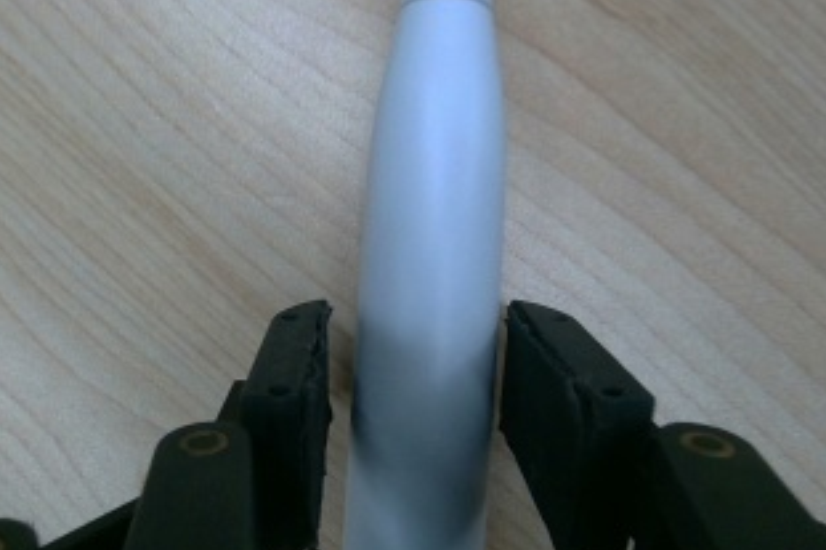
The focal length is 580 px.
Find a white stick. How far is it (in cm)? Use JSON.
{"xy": [428, 290], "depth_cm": 8.0}
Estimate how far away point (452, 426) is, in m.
0.081
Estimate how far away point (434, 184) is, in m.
0.079
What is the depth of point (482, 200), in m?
0.081
